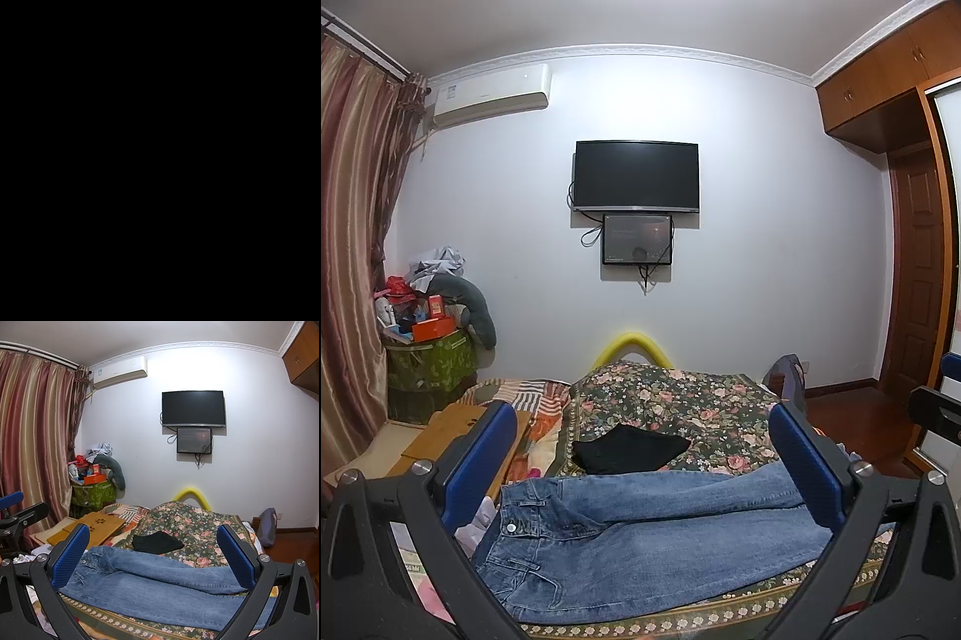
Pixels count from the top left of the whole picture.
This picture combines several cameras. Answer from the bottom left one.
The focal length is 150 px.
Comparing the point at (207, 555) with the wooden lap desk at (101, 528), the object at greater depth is the wooden lap desk at (101, 528).
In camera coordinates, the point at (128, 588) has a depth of 1.2 feet.
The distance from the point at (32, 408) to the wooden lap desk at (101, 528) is 5.2 feet.
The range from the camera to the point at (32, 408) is 3.7 feet.
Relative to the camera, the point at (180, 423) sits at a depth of 5.3 feet.
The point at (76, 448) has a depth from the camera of 6.8 feet.
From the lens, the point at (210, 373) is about 4.7 feet away.
